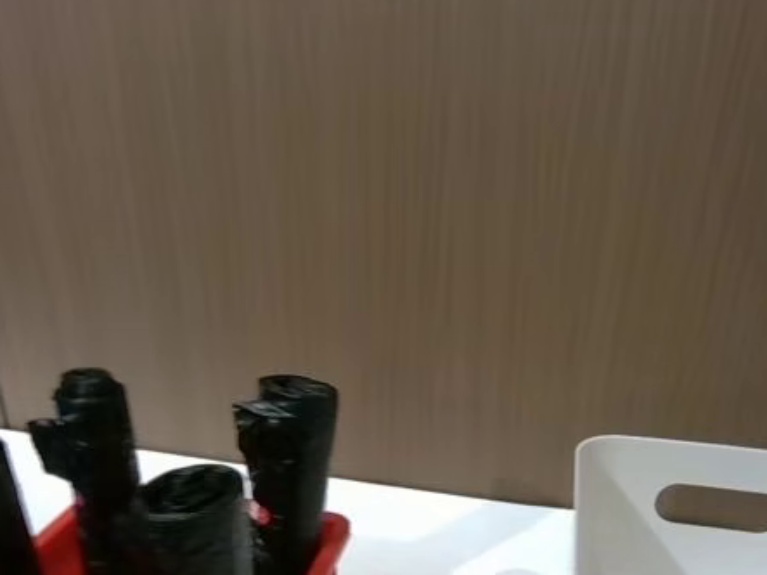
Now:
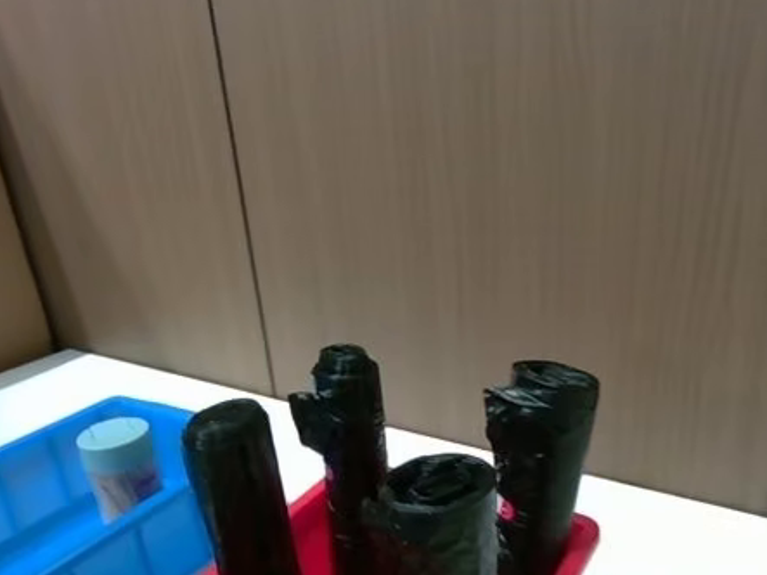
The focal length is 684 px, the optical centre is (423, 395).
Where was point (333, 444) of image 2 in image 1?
[80, 469]
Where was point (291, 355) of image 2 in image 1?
[25, 381]
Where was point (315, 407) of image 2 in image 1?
[59, 433]
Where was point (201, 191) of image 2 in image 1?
out of view
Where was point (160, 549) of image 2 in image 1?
out of view
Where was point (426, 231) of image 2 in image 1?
[170, 252]
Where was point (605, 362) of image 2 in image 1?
[349, 374]
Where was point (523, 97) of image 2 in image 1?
[258, 129]
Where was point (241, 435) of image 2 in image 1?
out of view
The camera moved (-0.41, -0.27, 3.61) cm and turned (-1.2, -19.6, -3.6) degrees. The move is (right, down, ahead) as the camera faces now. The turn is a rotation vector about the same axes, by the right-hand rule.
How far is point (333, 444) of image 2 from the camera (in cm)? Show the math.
Match in image 1: (80, 469)
Lens distortion: small
Corrected for the turn = (80, 469) rotated by (1.2, 19.6, 3.6) degrees = (336, 435)
Disparity in y = 435 - 444 = -9 px, too small to triangulate
Estimated depth: about 39.1 cm
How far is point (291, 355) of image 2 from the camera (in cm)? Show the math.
Match in image 1: (25, 381)
Lens distortion: small
Corrected for the turn = (25, 381) rotated by (1.2, 19.6, 3.6) degrees = (297, 354)
Disparity in x = 297 - 291 = 6 px, too small to triangulate
Estimated depth: about 69.4 cm
